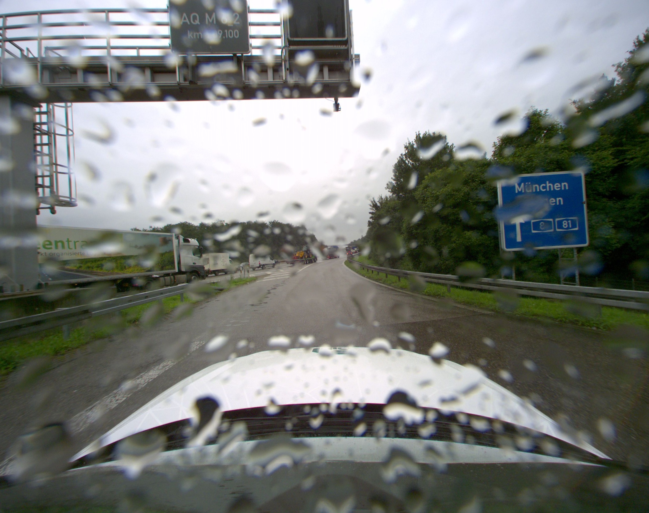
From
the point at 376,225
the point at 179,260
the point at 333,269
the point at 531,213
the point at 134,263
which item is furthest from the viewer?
the point at 376,225

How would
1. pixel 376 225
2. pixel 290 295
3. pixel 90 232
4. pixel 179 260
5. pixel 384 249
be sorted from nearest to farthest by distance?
pixel 290 295
pixel 90 232
pixel 179 260
pixel 384 249
pixel 376 225

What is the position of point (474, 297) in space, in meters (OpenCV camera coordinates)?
(4.26, 1.24, 7.09)

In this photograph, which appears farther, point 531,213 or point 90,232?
point 90,232

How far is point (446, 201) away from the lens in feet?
40.2

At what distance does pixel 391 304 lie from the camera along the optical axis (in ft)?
23.9

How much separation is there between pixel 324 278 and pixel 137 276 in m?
11.7

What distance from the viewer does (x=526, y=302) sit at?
6.23 m

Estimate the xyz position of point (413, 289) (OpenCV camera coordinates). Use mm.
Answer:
(3422, 1375, 9831)

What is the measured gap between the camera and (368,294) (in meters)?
9.45

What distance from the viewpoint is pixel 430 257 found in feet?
50.8

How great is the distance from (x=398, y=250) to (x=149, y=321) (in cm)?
2335

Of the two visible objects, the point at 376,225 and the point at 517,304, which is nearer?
the point at 517,304

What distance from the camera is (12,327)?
3.87 meters

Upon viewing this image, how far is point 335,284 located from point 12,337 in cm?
1060

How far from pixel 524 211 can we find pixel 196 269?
20875 millimetres

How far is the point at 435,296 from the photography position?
8.42m

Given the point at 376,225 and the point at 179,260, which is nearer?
the point at 179,260

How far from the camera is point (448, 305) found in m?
7.94

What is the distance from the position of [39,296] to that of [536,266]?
16.7 metres

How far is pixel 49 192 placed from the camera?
6298 millimetres

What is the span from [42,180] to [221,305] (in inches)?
230

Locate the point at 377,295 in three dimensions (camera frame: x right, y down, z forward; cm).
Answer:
(179, 149, 897)
